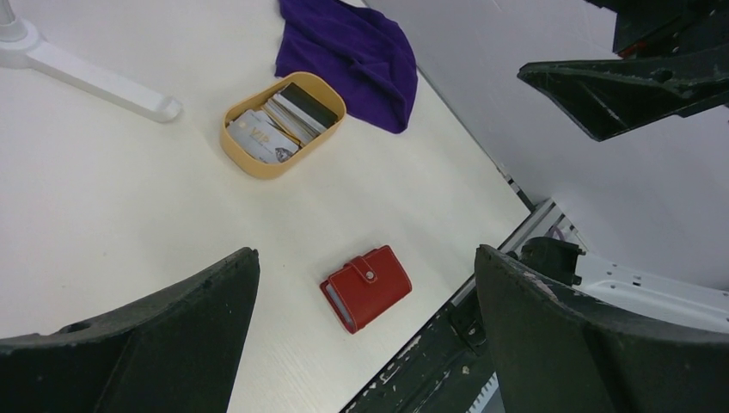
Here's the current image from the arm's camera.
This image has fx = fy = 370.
how far left-right is the tan tray at <266, 171> relative to the hand
Answer in millimeters. left by 128 mm
would 400 mm of forward travel leave the gripper short of the tan tray at <266, 171>
Answer yes or no. no
